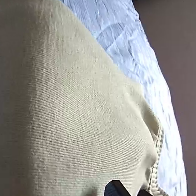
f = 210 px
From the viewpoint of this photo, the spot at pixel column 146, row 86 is 44cm away.
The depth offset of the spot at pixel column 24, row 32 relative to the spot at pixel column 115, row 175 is -4cm.
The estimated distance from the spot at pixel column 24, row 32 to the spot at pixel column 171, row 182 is 46cm.
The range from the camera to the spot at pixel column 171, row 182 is 44cm.
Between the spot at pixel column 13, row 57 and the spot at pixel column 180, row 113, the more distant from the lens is the spot at pixel column 180, row 113.
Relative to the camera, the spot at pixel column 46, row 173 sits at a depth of 9cm.
